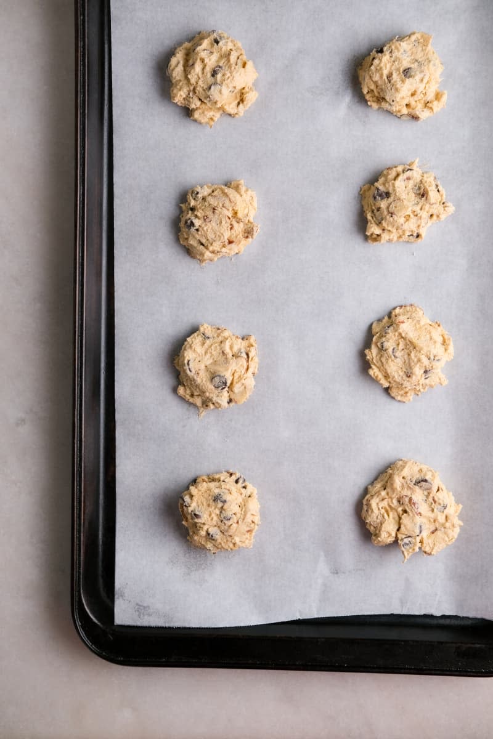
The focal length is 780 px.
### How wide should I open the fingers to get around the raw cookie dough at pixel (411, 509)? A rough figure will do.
Roughly 5 centimeters

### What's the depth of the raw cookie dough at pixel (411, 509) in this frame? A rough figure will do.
Roughly 39 centimeters

